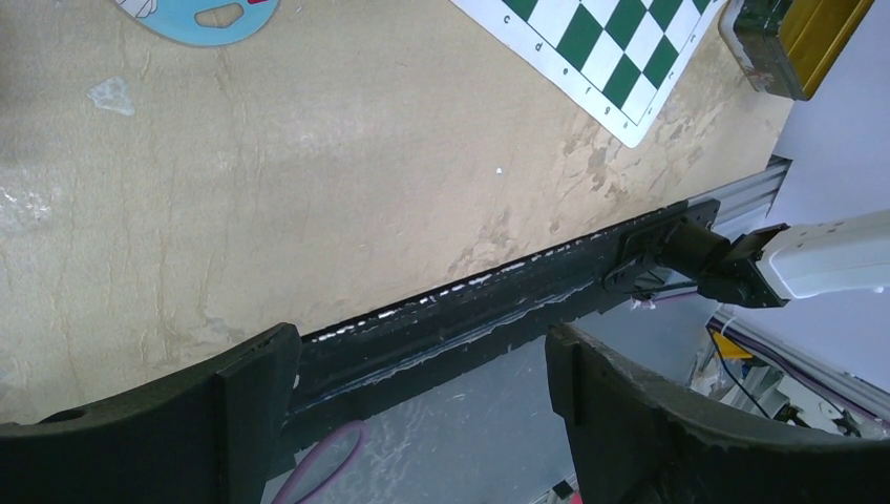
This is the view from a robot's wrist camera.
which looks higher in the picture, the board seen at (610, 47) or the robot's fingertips the board seen at (610, 47)
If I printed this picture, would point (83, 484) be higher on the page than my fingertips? no
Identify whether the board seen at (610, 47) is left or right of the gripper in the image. right
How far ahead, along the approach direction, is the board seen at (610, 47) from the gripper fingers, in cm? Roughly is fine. 30
